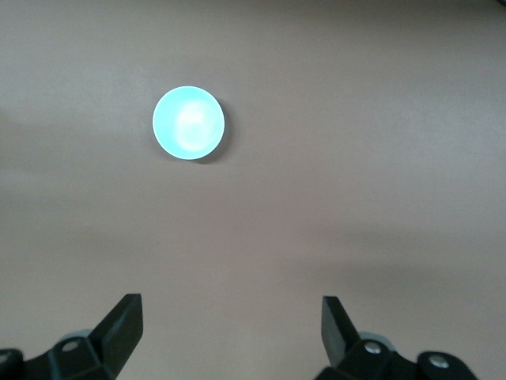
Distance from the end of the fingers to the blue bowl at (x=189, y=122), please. It's 43 centimetres.
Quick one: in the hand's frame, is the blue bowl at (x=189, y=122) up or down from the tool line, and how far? It's 14 centimetres up in the gripper's frame.
